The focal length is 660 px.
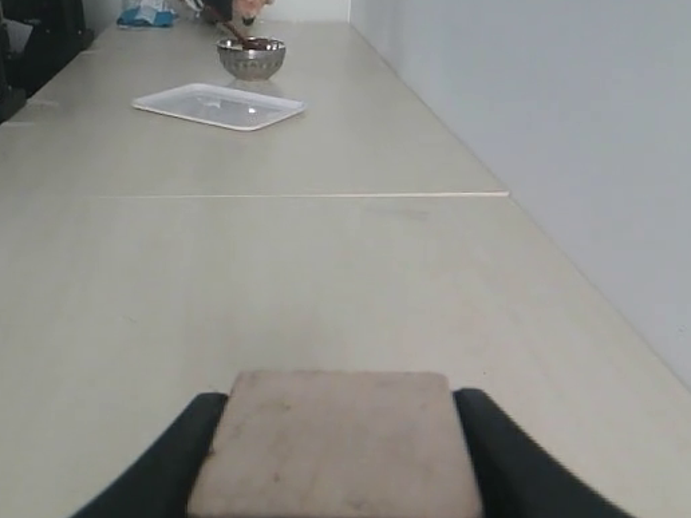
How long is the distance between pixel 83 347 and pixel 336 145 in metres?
0.556

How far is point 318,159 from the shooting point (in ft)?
3.037

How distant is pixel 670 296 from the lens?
1.791 ft

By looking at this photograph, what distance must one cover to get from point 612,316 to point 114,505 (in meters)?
0.598

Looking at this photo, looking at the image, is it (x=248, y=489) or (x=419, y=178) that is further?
(x=419, y=178)

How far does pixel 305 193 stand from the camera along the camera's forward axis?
32.26 inches

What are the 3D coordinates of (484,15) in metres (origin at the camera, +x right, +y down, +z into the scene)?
(0.190, -0.336, 0.917)

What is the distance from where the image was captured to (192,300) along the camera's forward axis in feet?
1.939

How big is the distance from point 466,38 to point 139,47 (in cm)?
85.3

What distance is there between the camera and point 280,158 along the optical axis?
925 mm

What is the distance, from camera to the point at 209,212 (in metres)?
0.760

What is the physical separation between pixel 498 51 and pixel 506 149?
0.132m

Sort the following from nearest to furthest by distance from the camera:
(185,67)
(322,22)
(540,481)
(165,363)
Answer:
(540,481) < (165,363) < (185,67) < (322,22)

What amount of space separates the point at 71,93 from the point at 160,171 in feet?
1.397

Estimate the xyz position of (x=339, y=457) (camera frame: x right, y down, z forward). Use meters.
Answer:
(-0.001, 0.027, 0.091)

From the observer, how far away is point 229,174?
0.861 meters

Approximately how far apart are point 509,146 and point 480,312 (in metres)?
0.328

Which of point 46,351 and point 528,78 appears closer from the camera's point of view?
point 46,351

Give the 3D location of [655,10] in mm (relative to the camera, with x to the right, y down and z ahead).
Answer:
(254, -204, 551)

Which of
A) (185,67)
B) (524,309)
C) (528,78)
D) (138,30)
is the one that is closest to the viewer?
(524,309)

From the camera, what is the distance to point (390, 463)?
89 mm

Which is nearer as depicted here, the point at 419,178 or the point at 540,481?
the point at 540,481

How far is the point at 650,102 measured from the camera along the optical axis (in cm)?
56.4
